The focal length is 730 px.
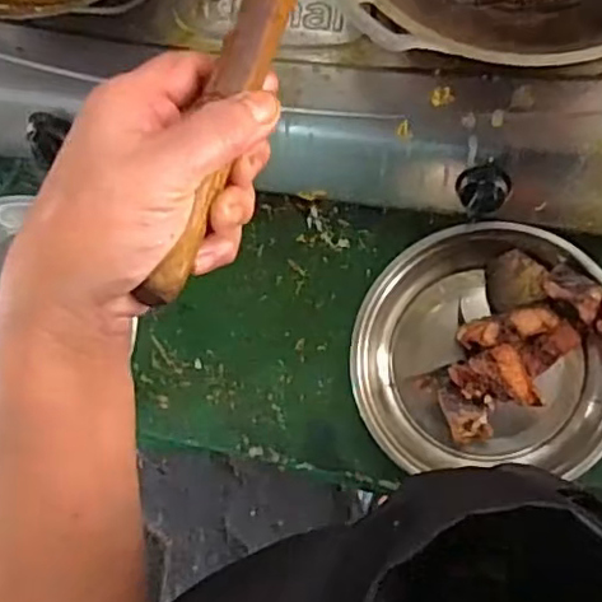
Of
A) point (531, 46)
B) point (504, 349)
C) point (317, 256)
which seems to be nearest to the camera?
point (531, 46)

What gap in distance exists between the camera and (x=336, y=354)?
29.18 inches

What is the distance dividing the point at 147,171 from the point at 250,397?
1.650ft

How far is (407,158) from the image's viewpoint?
671mm

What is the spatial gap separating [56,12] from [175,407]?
380mm

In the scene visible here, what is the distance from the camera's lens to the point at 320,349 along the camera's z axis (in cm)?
74.1

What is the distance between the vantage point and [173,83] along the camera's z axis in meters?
0.31

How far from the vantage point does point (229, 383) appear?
753mm

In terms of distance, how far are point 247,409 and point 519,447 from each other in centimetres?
27.5

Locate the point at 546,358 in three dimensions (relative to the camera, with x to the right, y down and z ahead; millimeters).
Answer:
(230, 54, 675)

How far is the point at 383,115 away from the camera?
2.148ft

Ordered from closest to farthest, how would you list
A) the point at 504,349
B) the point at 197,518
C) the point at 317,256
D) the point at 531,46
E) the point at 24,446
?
1. the point at 24,446
2. the point at 531,46
3. the point at 504,349
4. the point at 317,256
5. the point at 197,518

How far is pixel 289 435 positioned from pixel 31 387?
0.47m

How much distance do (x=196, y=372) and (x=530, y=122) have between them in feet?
1.31

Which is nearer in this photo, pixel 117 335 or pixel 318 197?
pixel 117 335

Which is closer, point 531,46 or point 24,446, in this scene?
point 24,446

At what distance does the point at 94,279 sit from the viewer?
267mm

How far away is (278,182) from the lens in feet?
2.32

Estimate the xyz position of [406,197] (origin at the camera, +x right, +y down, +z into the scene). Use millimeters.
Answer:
(101, -97, 700)

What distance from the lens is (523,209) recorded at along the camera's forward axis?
68.1 centimetres

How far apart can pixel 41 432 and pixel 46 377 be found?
2.3 cm

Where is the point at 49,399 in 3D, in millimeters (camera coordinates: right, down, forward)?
(-95, 37, 278)

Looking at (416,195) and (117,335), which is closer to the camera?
(117,335)
